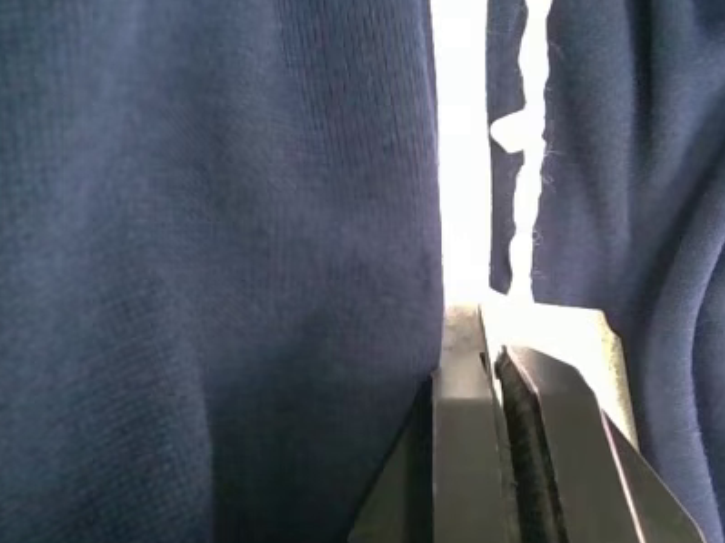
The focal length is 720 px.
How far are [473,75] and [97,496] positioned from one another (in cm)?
7.0

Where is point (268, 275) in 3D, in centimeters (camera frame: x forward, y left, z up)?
(8.5, 1.1, 0.0)

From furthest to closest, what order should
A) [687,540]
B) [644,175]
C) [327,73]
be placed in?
[644,175] > [327,73] > [687,540]

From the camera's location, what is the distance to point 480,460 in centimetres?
6.6

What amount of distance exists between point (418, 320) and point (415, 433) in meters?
0.02

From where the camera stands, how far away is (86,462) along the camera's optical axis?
6.8cm

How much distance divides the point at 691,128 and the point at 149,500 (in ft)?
0.31

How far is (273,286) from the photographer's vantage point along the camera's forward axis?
0.09 metres

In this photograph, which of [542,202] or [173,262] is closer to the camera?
[173,262]

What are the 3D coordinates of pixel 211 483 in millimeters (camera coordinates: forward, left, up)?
(76, 16, -22)

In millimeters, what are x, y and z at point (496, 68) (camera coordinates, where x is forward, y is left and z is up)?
(101, -19, 29)

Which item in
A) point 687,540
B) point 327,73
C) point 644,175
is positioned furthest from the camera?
point 644,175

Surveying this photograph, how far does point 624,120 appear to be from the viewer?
11.0cm

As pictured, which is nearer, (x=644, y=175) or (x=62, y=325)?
(x=62, y=325)

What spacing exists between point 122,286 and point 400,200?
0.109ft

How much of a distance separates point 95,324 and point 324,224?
29mm

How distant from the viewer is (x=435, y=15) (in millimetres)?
95

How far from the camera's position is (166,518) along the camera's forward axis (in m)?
0.07

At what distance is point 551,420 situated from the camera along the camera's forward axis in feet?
0.23

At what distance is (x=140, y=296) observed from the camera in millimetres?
73

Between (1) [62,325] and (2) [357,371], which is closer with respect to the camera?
(1) [62,325]

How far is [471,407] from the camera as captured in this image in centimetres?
7.4
